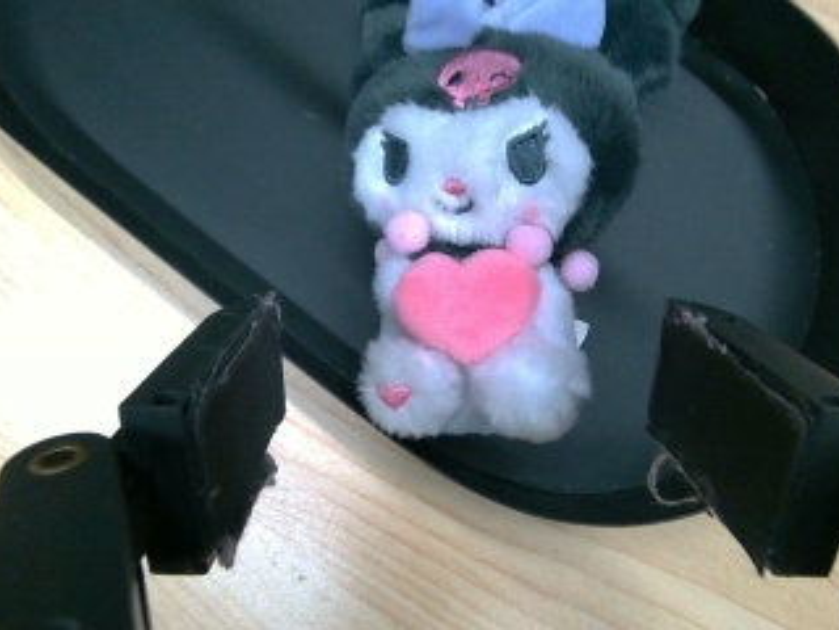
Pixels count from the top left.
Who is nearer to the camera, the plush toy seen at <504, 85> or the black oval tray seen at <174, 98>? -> the plush toy
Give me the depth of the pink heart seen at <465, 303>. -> 12.0 cm
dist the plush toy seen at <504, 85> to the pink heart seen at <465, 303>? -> 4.9 cm
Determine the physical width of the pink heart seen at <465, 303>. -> 2.8 cm
